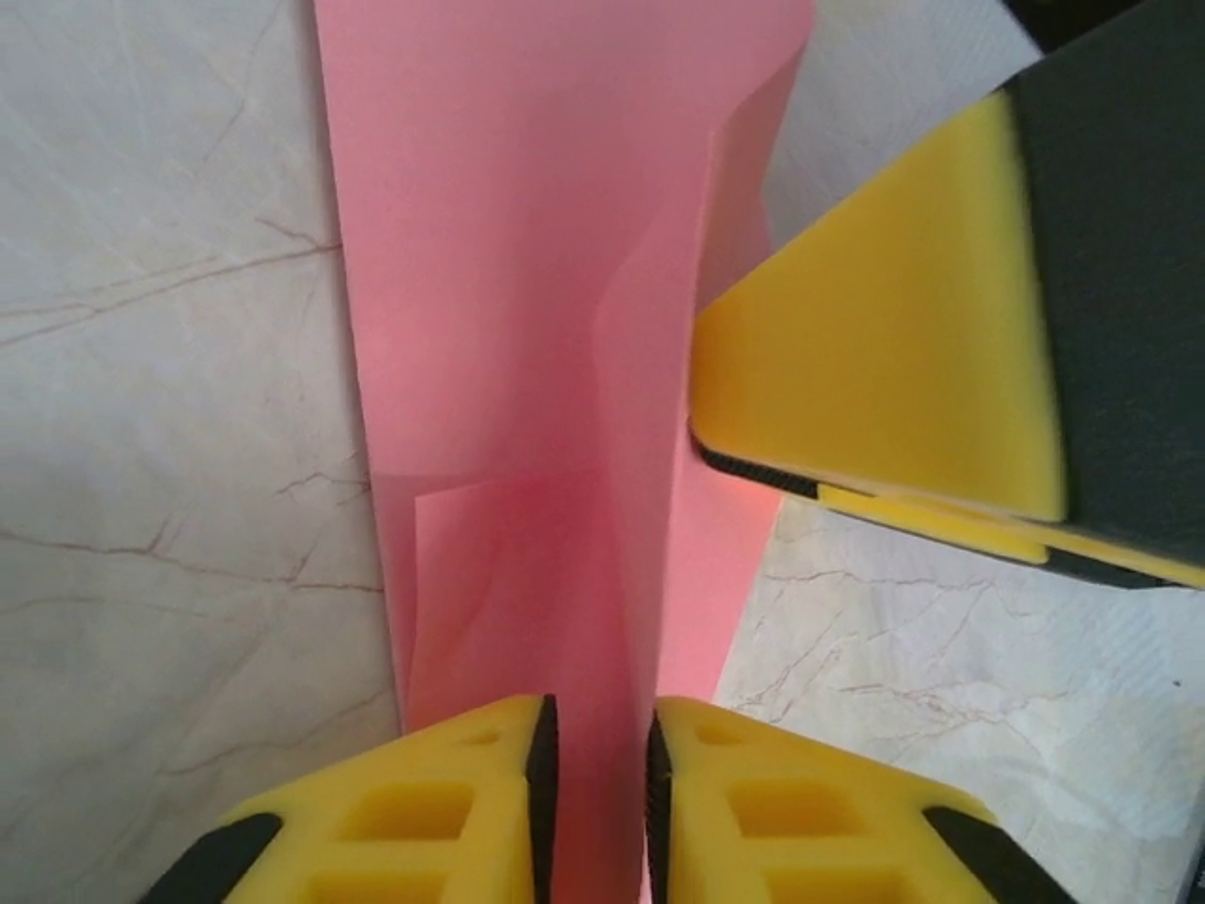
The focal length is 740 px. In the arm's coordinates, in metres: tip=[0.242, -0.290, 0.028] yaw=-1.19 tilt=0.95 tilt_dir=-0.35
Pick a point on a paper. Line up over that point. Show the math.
Paper: pixel (528, 283)
Where the gripper would land: (562, 727)
Error right in the picture ≈ -0.006 m
Error up in the picture ≈ 0.061 m
Picture right, in the arm's axes = (cos(yaw), sin(yaw)) = (cos(-1.19), sin(-1.19)) = (0.372, -0.928)
Picture up, in the arm's axes = (-sin(yaw), cos(yaw)) = (0.928, 0.372)
Move = error right * picture right + error up * picture up = -0.006 * (0.372, -0.928) + 0.061 * (0.928, 0.372) = (0.054, 0.028) m
Goal = tip + move = (0.242, -0.290) + (0.054, 0.028) = (0.296, -0.262) m
Distance to move = sqrt(0.054^2 + 0.028^2) = 0.061 m
Lined up before the move (within 0.02 m)? 0.061 >= 0.02, so no
